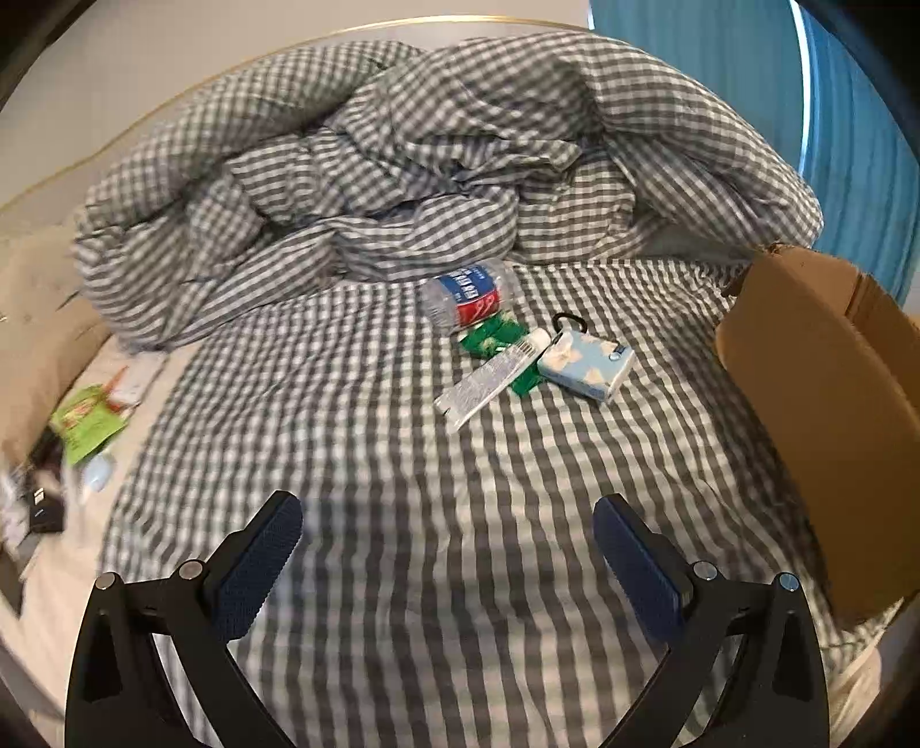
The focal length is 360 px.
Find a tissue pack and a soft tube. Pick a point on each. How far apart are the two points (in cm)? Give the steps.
Tissue pack: pixel (587, 363), depth ~ 27.3 cm
Soft tube: pixel (489, 380), depth ~ 29.1 cm
Difference in the image plane ~ 8.0 cm
Depth difference = 29.1 - 27.3 = 1.8 cm
Straight-line distance = sqrt(difference in the image plane**2 + depth difference**2) = sqrt(8.0**2 + 1.8**2) = 8.2 cm
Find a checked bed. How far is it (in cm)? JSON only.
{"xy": [403, 461], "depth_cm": 25.8}
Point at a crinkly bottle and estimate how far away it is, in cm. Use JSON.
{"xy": [469, 294], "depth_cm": 33.6}
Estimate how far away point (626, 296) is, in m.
0.38
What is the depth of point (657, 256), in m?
0.42
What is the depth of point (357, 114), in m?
0.35
